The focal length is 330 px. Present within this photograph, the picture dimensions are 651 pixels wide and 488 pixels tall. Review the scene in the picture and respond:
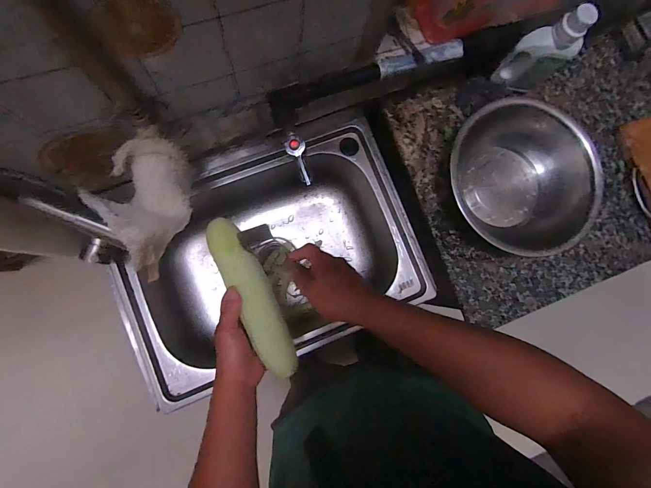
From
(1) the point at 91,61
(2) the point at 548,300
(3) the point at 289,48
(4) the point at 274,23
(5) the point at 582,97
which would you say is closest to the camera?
(1) the point at 91,61

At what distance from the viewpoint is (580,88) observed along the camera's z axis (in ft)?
2.284

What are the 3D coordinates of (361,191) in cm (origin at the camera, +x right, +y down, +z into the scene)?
(8.2, -11.8, 75.5)

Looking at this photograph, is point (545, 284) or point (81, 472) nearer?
point (545, 284)

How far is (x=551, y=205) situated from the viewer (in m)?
0.582

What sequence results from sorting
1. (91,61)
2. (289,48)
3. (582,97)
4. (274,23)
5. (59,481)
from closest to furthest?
(91,61) → (274,23) → (289,48) → (582,97) → (59,481)

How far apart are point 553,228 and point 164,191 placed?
0.608 meters

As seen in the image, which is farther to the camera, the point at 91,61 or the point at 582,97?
the point at 582,97

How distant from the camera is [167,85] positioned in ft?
1.286

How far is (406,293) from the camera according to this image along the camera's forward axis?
2.041 feet

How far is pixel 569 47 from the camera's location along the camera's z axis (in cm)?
55.3

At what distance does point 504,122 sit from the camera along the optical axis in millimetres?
617

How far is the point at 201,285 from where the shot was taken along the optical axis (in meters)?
0.736

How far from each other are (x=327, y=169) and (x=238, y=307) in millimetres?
443

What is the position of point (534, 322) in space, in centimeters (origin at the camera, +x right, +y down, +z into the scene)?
(111.9, 42.1, 177.8)

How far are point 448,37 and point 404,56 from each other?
7.9cm

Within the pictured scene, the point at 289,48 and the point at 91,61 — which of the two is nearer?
the point at 91,61

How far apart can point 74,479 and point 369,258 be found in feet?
4.954

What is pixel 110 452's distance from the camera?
1388 millimetres

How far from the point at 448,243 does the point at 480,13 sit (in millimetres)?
362

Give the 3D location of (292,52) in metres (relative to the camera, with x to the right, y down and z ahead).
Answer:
(-0.043, -0.246, 0.428)

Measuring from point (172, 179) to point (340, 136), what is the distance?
0.348 meters

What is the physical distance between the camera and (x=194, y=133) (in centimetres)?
52.3
